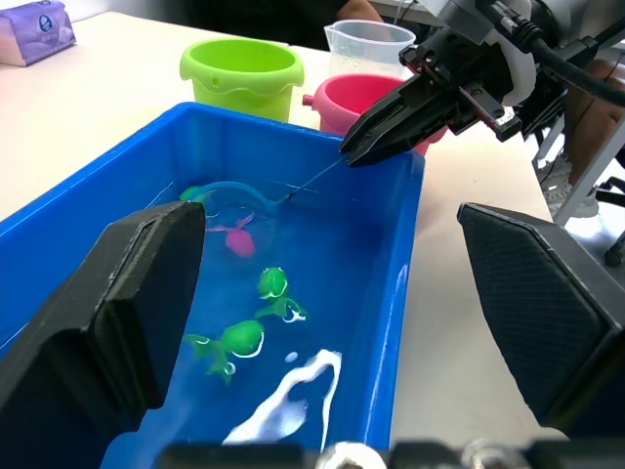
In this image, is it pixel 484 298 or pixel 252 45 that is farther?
pixel 252 45

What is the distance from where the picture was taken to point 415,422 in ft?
0.66

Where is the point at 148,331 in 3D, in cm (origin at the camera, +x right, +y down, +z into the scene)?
(-2.7, 1.6, 6.3)

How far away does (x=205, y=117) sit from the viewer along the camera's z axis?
30.3cm

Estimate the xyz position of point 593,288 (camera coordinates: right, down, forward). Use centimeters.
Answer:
(4.5, 0.9, 6.0)

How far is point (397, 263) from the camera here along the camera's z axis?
194 mm

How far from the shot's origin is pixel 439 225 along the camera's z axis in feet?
1.07

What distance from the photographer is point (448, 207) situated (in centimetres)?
35.5

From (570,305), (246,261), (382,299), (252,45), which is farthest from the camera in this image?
(252,45)

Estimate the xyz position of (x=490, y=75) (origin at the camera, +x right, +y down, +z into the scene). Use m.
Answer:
(0.105, -0.093, 0.222)

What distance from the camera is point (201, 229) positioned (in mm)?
97

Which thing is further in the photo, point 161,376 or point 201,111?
point 201,111

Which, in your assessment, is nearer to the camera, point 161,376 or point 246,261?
point 161,376

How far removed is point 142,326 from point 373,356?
11.3cm

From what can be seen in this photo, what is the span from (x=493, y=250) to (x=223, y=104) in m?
0.28

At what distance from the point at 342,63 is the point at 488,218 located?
39.9 centimetres

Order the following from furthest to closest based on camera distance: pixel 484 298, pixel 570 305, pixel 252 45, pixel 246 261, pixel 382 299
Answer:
pixel 252 45 > pixel 246 261 > pixel 382 299 > pixel 484 298 > pixel 570 305

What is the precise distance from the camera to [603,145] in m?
1.04

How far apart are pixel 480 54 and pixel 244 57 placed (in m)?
0.25

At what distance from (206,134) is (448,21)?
195mm

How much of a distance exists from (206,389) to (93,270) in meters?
0.16

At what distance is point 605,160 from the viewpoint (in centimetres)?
105.3

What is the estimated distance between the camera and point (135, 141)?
255 millimetres
